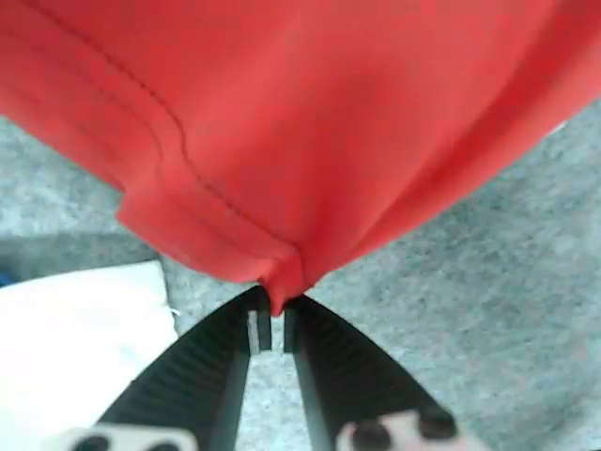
Question: In terms of distance to the camera, which is greater: the spot at pixel (457, 194) or the spot at pixel (235, 412)?
Answer: The spot at pixel (457, 194).

Question: Report the point-to-point distance between the spot at pixel (457, 194) and the spot at pixel (508, 417). In meters, please.
Answer: 0.13 meters.

Question: Guess how far the spot at pixel (508, 417) is from the lens. In meters, please.
Answer: 0.19 meters.

Question: Calculate the distance from the spot at pixel (524, 437) to the spot at pixel (192, 137). In meters, please.
Answer: 0.21 meters.

Question: Could you estimate how far the spot at pixel (435, 85) is from the camera? In meters, please.
Answer: 0.10 meters.

Question: For this image, determine the depth of the spot at pixel (547, 382). In meters, please.
Answer: 0.18 meters.

